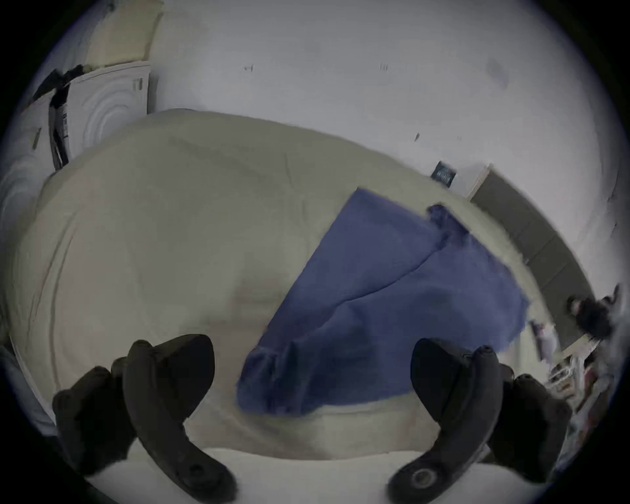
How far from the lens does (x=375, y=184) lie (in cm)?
38.7

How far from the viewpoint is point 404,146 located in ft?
2.859

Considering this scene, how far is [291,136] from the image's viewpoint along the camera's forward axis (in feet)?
1.640

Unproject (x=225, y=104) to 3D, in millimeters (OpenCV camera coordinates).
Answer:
(-482, -800, 716)

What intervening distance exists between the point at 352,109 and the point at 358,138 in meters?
0.162

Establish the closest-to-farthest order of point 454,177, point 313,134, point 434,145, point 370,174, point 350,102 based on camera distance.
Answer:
point 370,174, point 313,134, point 350,102, point 434,145, point 454,177

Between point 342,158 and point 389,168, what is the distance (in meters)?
0.243

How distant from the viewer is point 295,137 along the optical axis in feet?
1.633

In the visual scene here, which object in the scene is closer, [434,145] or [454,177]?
[434,145]

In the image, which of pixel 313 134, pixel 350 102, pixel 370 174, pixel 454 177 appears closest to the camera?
pixel 370 174

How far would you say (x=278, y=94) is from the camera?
0.705 m

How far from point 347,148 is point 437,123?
2.247 ft

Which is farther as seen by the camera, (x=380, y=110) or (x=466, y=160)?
(x=466, y=160)

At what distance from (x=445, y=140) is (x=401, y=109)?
34.1 centimetres

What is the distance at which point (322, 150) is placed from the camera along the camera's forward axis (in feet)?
1.550

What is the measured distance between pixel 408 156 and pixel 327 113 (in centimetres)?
51.9

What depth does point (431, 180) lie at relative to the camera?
0.859 m

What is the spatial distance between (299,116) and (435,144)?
31.57 inches

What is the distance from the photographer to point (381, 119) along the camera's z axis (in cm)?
77.8

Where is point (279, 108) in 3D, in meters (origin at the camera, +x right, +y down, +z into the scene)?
(-0.184, -0.741, 0.755)

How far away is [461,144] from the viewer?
0.793m

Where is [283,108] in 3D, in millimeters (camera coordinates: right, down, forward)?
(-160, -738, 757)

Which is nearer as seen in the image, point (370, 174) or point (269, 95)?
point (370, 174)
